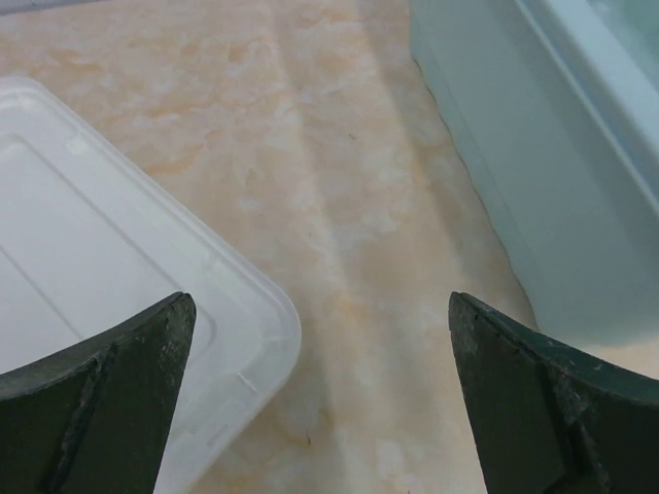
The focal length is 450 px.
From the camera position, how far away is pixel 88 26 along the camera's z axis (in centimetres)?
35.1

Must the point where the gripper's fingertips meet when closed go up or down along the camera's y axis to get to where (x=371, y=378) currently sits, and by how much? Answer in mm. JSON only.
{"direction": "down", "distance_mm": 49}

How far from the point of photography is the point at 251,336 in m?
0.229

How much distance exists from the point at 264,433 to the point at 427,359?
9.2 cm

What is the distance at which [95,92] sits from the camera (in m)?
0.320

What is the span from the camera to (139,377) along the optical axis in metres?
0.104

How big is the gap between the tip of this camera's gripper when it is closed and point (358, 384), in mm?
99

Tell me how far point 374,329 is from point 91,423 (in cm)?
17.6

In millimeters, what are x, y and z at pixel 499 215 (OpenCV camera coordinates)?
(95, -17, 250)

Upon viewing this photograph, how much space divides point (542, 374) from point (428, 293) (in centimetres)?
16.6

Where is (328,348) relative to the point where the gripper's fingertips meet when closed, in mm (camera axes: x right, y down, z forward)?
(3, 35, 90)

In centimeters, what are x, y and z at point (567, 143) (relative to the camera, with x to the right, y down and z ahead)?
(8.7, -3.8, 16.3)

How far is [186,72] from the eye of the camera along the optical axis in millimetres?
328

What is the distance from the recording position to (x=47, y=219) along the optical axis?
27.0 cm

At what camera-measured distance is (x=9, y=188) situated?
0.280 metres

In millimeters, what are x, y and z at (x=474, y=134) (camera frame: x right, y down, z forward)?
(81, -63, 250)

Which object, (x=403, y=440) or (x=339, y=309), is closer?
(x=403, y=440)

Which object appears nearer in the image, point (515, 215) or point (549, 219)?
point (549, 219)

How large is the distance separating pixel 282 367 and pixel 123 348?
5.21 inches

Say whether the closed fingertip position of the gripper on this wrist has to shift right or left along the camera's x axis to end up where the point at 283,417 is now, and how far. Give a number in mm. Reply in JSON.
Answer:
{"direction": "left", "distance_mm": 20}

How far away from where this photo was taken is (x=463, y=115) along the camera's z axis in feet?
0.854

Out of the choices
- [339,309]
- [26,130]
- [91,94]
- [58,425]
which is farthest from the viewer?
[91,94]

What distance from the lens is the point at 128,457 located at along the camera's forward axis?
9.8cm

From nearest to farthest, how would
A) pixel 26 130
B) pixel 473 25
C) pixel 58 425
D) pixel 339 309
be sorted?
pixel 58 425 < pixel 473 25 < pixel 339 309 < pixel 26 130

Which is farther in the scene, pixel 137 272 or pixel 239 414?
pixel 137 272

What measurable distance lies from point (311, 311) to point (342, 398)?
0.162 feet

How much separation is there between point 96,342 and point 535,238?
192mm
